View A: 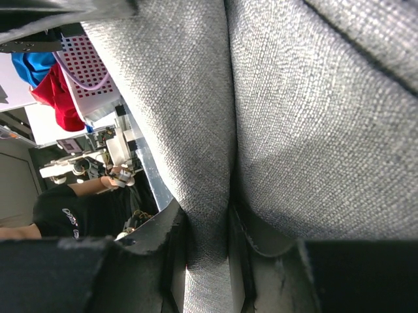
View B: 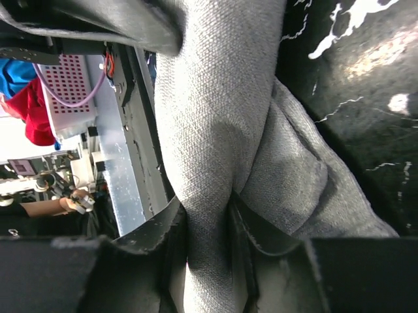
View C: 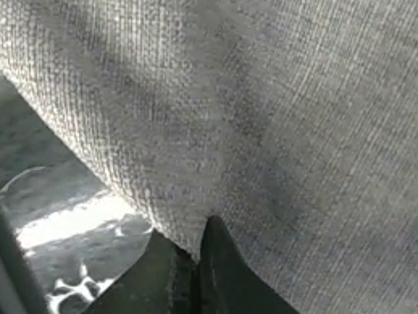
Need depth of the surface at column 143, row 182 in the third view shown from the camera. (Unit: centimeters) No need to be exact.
around 13 centimeters
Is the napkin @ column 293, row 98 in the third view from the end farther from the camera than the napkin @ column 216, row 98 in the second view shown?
no
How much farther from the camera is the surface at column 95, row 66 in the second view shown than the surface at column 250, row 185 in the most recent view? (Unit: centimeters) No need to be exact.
41 centimeters
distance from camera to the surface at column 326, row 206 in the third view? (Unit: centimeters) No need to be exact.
around 14 centimeters
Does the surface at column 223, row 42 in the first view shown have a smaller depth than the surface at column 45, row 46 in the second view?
yes
